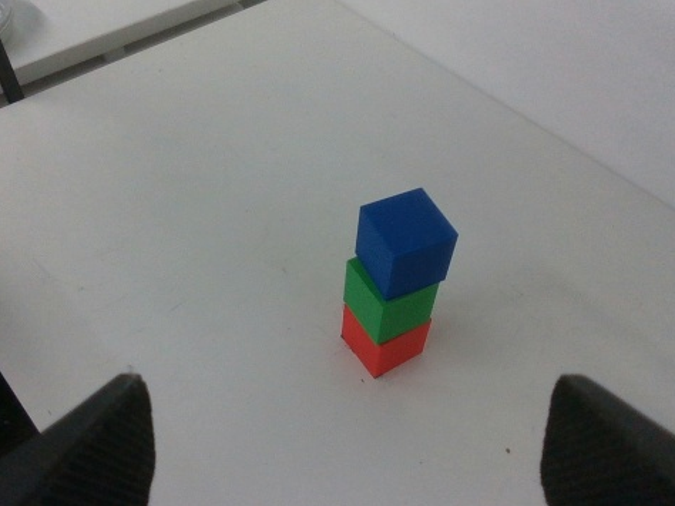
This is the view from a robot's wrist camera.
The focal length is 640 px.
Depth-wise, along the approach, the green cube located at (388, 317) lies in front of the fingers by 0.323 m.
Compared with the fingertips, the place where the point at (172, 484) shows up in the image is lower.
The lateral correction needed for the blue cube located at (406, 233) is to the right.
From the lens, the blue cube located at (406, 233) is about 0.424 m away.
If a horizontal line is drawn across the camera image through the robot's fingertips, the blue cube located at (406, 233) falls above it.
